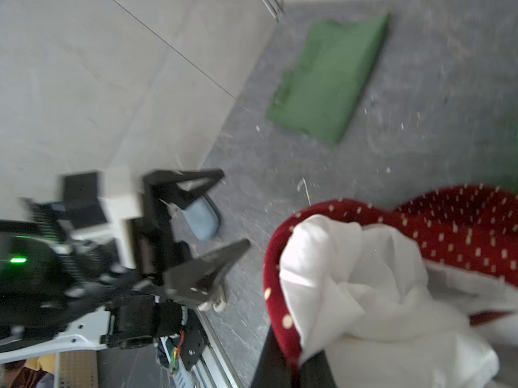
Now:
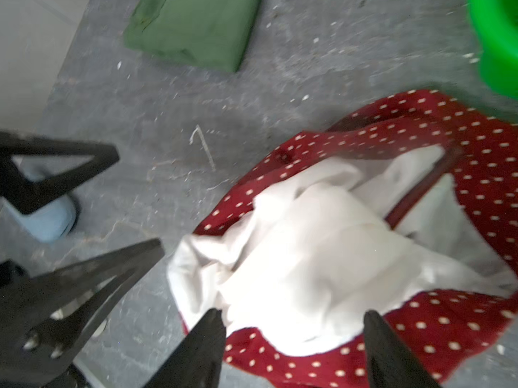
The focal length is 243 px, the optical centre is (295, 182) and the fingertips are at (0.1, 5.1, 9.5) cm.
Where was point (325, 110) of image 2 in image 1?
[403, 182]
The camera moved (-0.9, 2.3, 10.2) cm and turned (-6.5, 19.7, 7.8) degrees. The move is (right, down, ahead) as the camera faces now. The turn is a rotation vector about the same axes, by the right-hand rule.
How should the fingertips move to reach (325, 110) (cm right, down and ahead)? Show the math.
Match in image 1: (403, 182)
Lens distortion: small, but non-square pixels can throw off triangulation
Depth: about 27.9 cm
Right of the camera: about 3.5 cm
Down from the camera: about -7.7 cm
From the fingertips = (right, down, depth) - fingertips = (3.5, -7.7, 27.9) - (0.1, 5.1, 9.5) = (3.4, -12.8, 18.4) cm
If I closed now, would that point be between the fingertips? no
